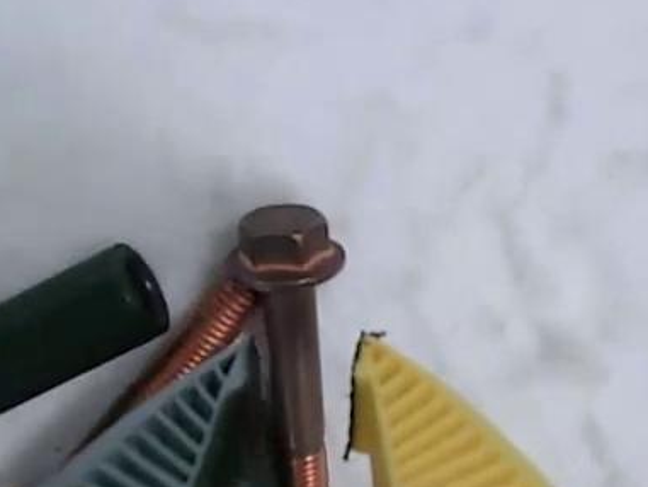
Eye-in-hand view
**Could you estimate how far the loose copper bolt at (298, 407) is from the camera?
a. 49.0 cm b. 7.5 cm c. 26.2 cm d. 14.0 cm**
d

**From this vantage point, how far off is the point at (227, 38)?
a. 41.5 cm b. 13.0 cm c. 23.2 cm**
b

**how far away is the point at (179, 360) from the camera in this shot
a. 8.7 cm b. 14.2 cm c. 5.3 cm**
b

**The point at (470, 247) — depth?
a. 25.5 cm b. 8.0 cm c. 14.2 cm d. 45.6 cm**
c

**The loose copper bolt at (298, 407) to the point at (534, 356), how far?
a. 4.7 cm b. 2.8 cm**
a

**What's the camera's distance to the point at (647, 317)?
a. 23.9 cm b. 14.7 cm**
b

